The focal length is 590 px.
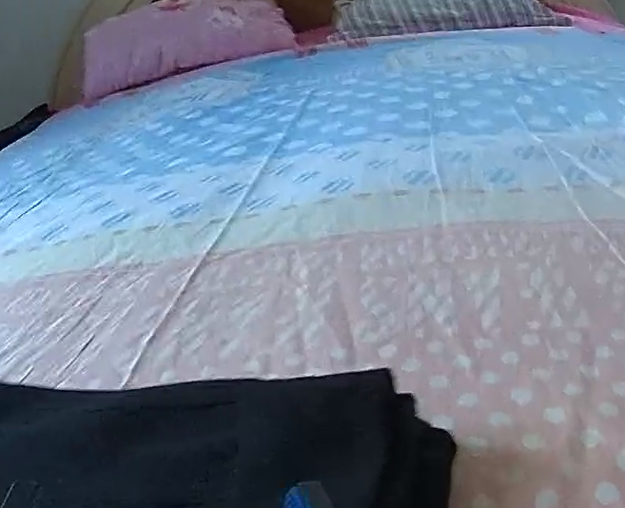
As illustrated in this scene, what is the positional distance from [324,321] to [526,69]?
73.2cm

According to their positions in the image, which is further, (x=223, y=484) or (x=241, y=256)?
(x=241, y=256)

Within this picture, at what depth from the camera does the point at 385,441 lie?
0.190 m

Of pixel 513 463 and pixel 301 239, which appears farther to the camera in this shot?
pixel 301 239

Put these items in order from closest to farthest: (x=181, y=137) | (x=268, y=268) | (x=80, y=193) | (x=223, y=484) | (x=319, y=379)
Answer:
1. (x=223, y=484)
2. (x=319, y=379)
3. (x=268, y=268)
4. (x=80, y=193)
5. (x=181, y=137)

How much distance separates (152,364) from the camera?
334mm

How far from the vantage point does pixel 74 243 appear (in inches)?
21.34

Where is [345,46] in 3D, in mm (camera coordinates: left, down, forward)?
(-100, -501, 1357)

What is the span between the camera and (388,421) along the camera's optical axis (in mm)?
198

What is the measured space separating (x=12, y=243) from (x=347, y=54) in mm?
889

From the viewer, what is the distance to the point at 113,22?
4.966ft

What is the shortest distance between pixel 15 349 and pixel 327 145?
0.414 m

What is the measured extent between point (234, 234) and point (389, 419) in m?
0.313

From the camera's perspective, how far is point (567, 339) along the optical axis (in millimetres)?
279

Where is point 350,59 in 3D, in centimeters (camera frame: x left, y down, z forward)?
(-9.6, -41.0, 119.3)

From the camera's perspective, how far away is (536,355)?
0.889 ft

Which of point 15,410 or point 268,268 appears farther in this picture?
point 268,268

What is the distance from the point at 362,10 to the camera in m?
1.511

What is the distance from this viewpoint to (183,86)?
4.238ft

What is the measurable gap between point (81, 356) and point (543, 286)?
0.298 meters

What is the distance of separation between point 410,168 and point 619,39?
91.5 cm

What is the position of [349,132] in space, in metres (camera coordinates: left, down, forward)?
(-0.049, -0.145, 0.695)

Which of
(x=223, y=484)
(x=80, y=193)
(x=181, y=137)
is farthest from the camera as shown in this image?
(x=181, y=137)
